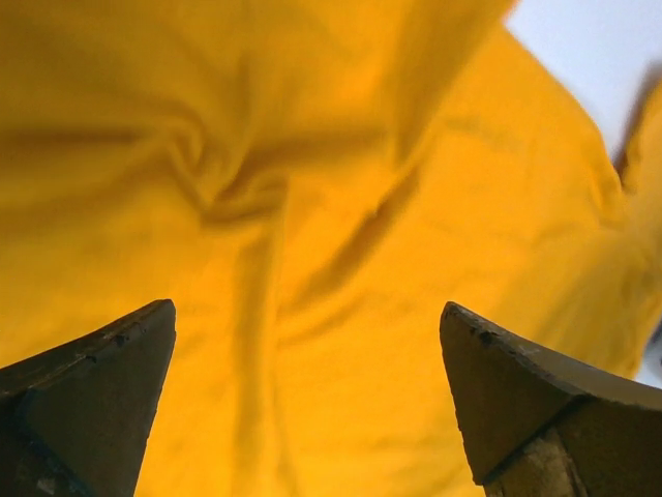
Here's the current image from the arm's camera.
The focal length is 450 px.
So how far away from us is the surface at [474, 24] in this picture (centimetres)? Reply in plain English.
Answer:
The estimated depth of the surface at [474, 24] from the camera is 19.6 cm.
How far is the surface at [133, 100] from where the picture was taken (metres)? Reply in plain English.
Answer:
In camera coordinates, the surface at [133, 100] has a depth of 0.140 m.
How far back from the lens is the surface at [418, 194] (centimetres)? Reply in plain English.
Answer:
The surface at [418, 194] has a depth from the camera of 22.0 cm.
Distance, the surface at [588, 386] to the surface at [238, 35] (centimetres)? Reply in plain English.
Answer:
Taking depth into account, the surface at [588, 386] and the surface at [238, 35] are 14.1 cm apart.
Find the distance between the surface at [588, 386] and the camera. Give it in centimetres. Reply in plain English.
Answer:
From the viewpoint of this photo, the surface at [588, 386] is 7.9 cm away.
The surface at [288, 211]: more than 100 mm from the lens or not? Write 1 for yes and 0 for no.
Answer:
1
